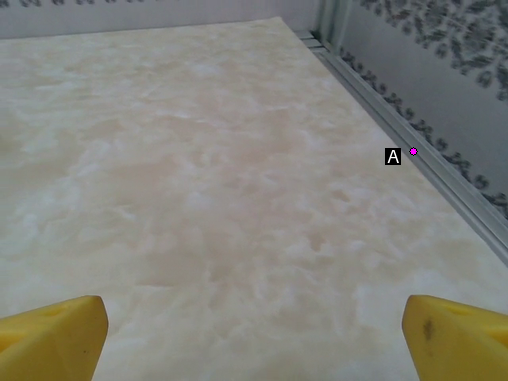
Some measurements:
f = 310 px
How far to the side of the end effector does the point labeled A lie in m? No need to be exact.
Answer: Right by 0.16 m
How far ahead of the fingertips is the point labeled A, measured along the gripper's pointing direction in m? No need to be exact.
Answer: 0.22 m
